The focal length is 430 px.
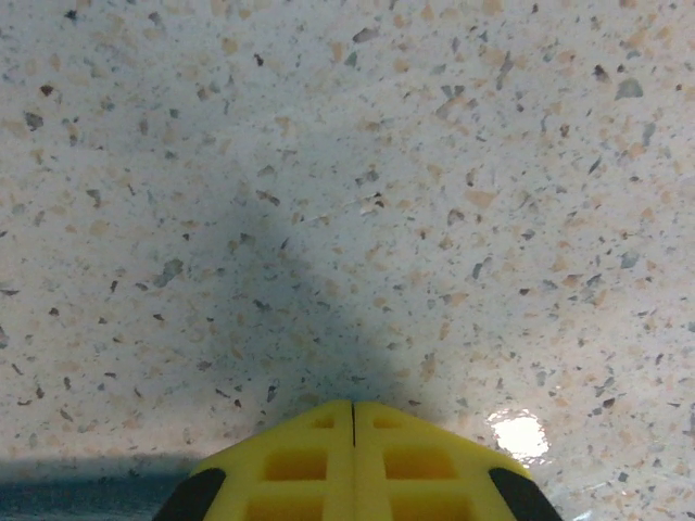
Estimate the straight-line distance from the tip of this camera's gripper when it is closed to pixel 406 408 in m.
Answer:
0.012

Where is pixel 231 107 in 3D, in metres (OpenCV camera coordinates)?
(-0.023, -0.030, 0.082)

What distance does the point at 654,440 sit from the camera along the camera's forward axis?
0.100 meters

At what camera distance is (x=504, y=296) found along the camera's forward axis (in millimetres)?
92

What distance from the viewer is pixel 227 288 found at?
88mm

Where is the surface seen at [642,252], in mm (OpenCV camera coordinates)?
(64, -3, 91)

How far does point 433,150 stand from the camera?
8.5 cm

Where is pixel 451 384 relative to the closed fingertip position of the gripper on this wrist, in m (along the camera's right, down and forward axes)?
(0.021, -0.008, 0.002)

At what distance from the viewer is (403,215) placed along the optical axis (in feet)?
0.286

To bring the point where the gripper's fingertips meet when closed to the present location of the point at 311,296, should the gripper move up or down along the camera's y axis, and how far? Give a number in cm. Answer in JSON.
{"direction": "up", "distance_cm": 2.8}

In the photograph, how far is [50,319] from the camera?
88 millimetres

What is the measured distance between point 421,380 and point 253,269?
0.144ft

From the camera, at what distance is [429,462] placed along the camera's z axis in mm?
71

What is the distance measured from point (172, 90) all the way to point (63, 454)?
0.269 feet

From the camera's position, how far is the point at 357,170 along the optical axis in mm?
85

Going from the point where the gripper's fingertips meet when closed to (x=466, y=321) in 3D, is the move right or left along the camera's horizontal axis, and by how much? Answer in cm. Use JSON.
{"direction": "right", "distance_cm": 2.4}

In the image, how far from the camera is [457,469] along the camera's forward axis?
0.211 feet

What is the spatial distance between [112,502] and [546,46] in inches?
5.31

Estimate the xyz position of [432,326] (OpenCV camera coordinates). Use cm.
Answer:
(1.8, 1.3, 9.2)

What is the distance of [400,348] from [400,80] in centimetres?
5.5

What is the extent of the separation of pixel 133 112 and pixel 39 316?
0.047 meters
